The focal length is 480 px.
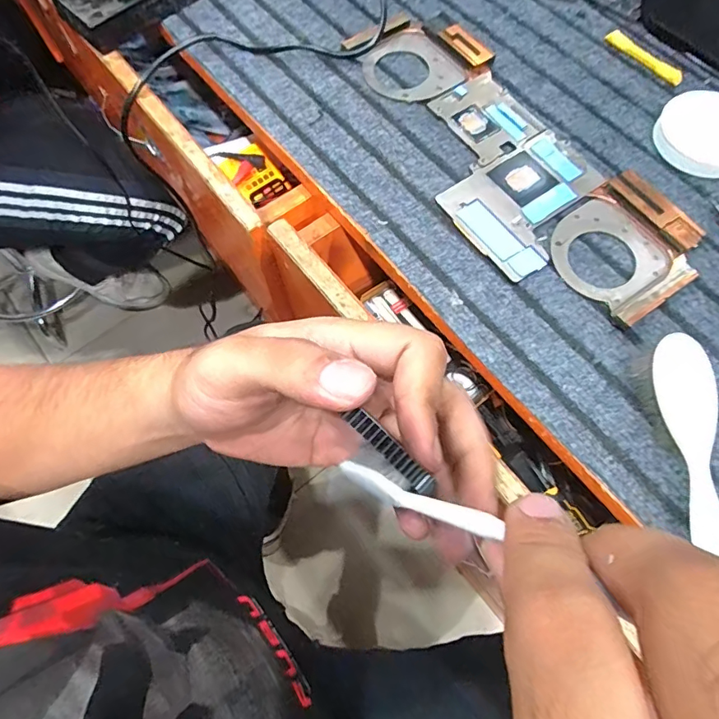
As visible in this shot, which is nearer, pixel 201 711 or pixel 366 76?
pixel 201 711

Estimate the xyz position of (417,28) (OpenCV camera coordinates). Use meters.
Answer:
(0.055, -0.312, 0.452)

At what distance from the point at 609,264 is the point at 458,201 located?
12.4 centimetres

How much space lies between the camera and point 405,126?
413mm

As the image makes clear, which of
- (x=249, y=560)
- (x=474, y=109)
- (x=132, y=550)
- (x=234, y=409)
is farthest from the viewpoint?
(x=249, y=560)

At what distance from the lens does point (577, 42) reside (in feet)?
1.467

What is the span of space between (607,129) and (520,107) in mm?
76

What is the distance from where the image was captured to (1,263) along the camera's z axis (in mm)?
1163

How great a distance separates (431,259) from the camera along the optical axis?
364 mm

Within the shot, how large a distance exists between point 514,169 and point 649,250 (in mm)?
121

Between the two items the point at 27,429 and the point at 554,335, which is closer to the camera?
the point at 27,429

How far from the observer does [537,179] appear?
0.383 m

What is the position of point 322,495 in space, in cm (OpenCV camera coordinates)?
(-8.1, 29.5, 103.8)

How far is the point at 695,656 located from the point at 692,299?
0.342 metres

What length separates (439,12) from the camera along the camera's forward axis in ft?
1.530

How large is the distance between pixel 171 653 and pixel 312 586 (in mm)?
746

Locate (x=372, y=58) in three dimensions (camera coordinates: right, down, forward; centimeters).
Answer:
(1.2, -27.7, 44.1)

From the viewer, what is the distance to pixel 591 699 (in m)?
0.074

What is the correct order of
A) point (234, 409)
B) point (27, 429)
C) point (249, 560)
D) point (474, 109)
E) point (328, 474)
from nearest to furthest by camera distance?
point (234, 409) → point (27, 429) → point (474, 109) → point (249, 560) → point (328, 474)

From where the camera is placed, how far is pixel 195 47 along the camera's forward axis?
0.443 metres

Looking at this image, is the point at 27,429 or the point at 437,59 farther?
the point at 437,59

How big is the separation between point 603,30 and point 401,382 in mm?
477

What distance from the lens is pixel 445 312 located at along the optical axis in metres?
0.347
